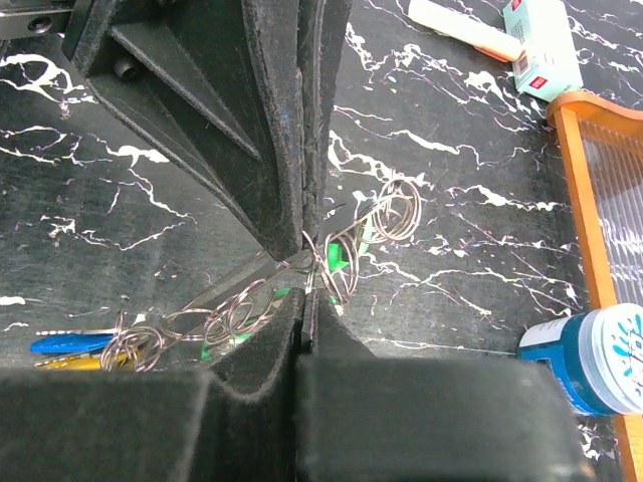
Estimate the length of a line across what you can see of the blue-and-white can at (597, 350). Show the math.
Physical span ≈ 6.0 cm
Endpoints: (588, 312), (613, 414)
Span in pixels = sqrt((613 - 588)^2 + (414 - 312)^2) = 105 px
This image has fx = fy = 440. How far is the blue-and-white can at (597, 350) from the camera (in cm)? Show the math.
Distance from the camera = focal length * physical span / span in pixels = 440 * 6.0 / 105 = 25.1 cm
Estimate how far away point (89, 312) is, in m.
0.21
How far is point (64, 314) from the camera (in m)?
0.21
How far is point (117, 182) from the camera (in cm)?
24.4
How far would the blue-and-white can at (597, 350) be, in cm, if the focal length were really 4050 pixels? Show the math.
Distance from the camera = focal length * physical span / span in pixels = 4050 * 6.0 / 105 = 231.4 cm
